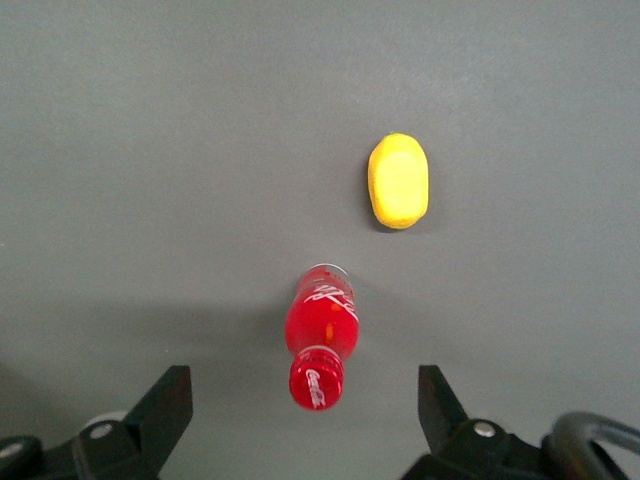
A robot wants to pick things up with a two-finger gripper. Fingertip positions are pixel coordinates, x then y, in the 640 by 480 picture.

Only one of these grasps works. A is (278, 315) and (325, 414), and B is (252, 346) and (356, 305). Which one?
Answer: A

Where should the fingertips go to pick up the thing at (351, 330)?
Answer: [[268, 319], [377, 380]]

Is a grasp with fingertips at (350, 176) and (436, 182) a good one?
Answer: Yes

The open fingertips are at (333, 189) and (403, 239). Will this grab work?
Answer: No

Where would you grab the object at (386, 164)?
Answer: [[354, 182], [432, 181]]

